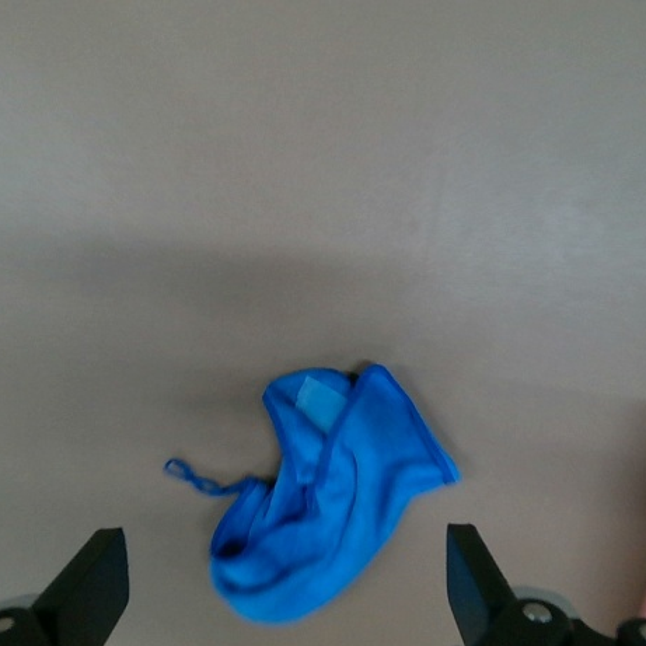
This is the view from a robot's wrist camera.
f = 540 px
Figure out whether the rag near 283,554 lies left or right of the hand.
The rag near 283,554? left.

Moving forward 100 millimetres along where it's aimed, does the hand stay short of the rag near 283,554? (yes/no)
yes

